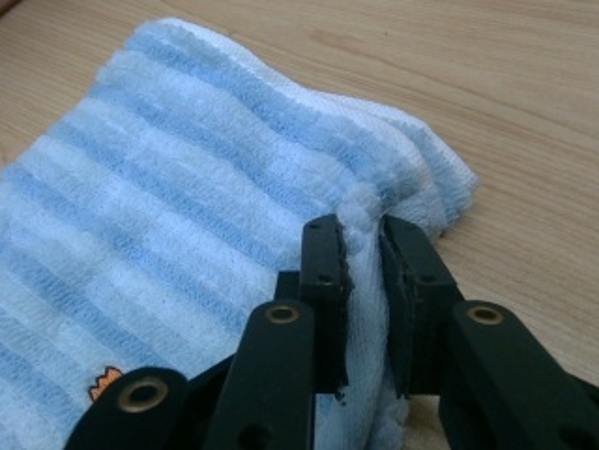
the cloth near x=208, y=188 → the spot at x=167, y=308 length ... 3cm
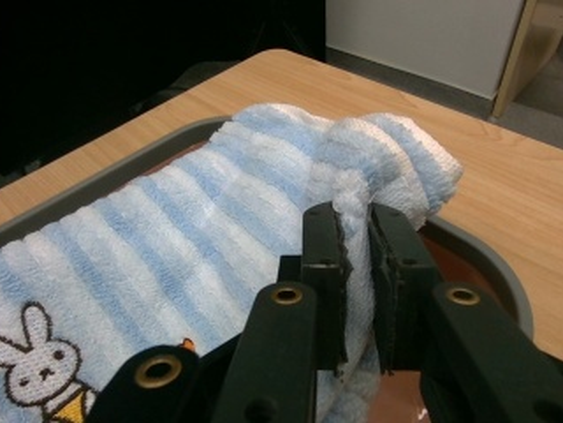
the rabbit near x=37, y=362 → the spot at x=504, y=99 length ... 141cm
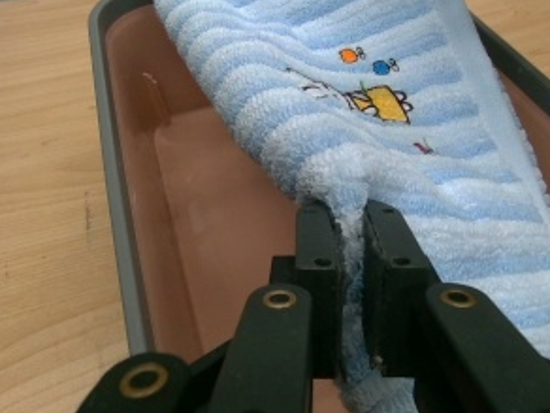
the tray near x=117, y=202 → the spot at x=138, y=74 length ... 14cm
